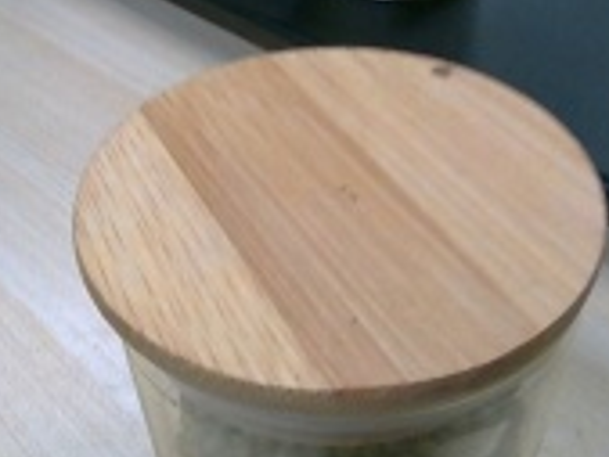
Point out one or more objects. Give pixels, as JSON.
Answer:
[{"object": "flat wooden lid", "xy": [340, 214]}]

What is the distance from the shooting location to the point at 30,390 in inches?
6.92

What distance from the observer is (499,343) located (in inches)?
3.11

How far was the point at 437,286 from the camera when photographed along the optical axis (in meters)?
0.09

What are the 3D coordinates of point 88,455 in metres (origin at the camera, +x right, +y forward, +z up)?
(-0.045, 0.163, -0.048)

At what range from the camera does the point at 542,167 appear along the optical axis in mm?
98

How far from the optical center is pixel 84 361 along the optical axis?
182 millimetres

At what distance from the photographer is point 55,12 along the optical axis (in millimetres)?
321

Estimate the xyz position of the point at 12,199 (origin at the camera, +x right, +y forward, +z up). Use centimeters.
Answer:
(-8.6, 22.9, 0.9)

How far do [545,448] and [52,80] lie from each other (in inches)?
8.21

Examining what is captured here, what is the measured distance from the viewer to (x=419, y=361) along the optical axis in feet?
0.26

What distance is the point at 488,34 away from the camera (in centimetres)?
27.5
